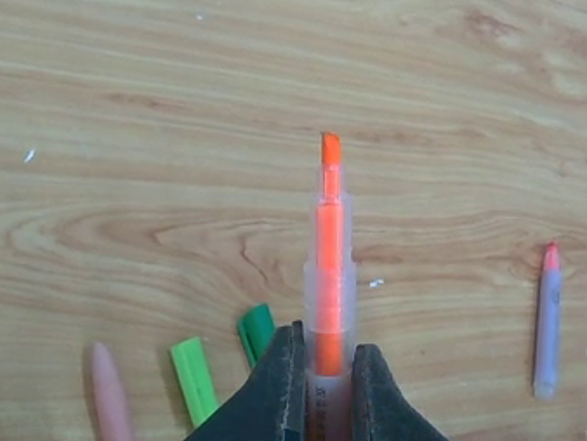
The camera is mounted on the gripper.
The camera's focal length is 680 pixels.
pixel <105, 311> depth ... 262 mm
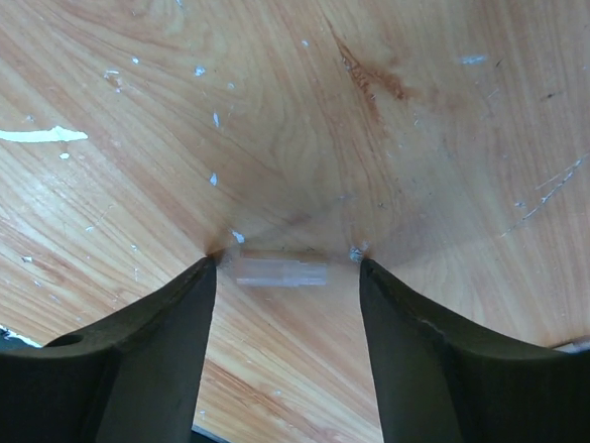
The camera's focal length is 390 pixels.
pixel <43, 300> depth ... 171 mm
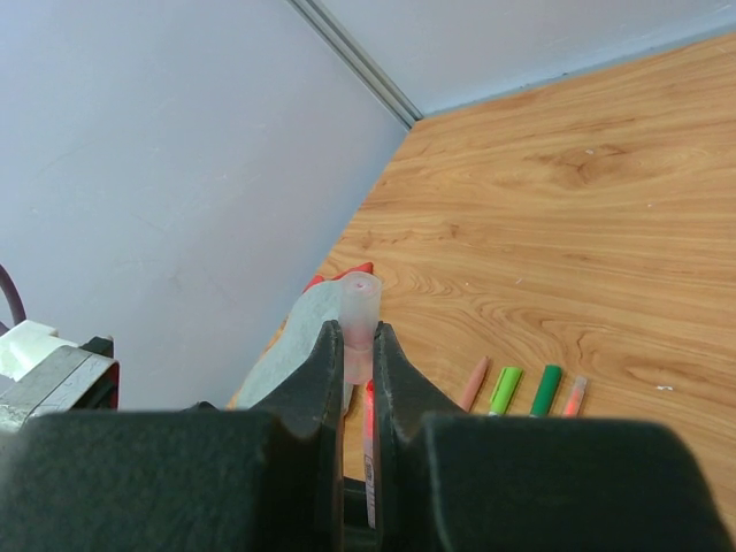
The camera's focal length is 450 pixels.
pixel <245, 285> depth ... 783 mm
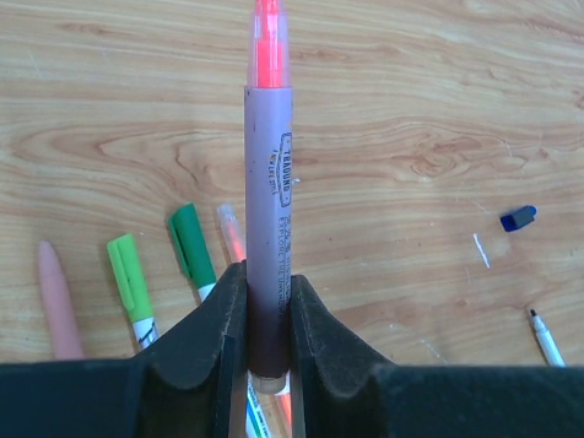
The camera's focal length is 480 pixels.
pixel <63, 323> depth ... 201 mm
